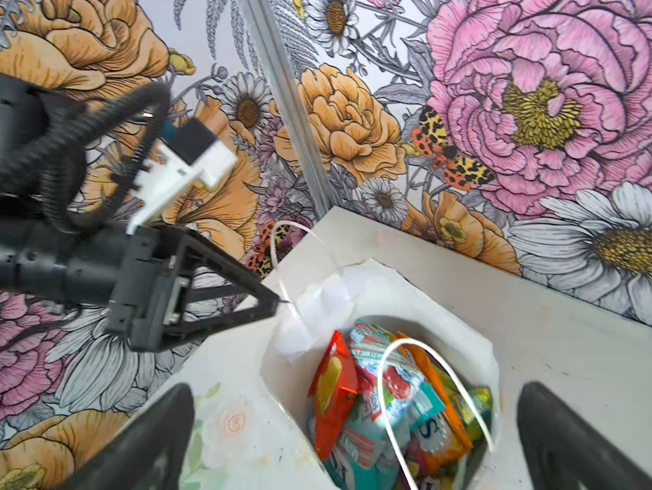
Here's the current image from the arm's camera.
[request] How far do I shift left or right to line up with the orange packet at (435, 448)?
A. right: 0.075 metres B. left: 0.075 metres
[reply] A.
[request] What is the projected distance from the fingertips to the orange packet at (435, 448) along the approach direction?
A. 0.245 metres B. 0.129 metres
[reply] B.
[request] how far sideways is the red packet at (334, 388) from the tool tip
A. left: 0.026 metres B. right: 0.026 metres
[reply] A.
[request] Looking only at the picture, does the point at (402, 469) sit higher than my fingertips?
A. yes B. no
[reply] B.
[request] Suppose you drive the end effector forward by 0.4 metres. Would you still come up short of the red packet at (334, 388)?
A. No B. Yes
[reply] A.
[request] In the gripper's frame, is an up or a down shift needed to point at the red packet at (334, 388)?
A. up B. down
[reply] B.
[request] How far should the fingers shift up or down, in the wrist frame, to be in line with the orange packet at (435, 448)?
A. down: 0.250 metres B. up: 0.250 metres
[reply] A.
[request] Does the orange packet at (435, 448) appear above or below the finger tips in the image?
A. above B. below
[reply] B.
